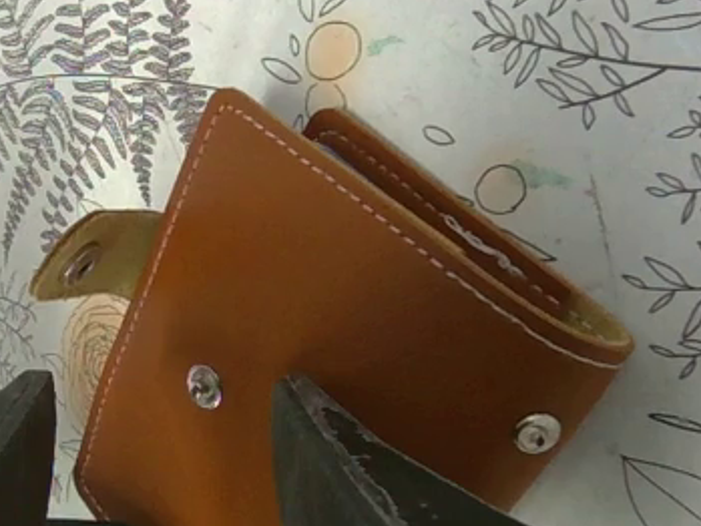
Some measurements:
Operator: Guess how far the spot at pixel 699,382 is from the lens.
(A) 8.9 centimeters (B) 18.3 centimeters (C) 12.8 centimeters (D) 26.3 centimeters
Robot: C
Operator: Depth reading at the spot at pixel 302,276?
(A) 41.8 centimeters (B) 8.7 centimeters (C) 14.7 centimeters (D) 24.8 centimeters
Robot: C
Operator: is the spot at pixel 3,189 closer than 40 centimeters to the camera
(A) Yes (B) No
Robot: A
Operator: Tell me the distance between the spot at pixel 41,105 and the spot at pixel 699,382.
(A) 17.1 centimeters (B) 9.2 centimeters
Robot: A
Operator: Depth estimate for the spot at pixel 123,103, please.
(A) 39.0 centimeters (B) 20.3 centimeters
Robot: B
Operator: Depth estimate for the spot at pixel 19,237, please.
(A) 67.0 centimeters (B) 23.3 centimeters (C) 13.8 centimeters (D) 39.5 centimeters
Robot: B
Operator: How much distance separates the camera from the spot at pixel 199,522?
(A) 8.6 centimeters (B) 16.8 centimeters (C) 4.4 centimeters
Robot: B
